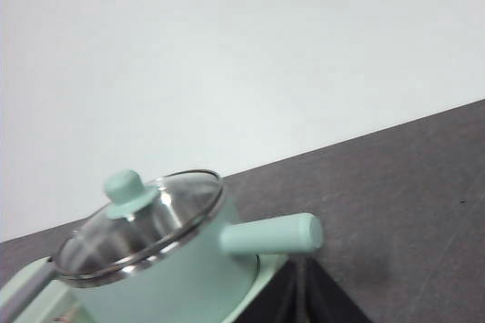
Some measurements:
the lid left/right from fingers: Left by 133mm.
camera range to the lid: 333mm.
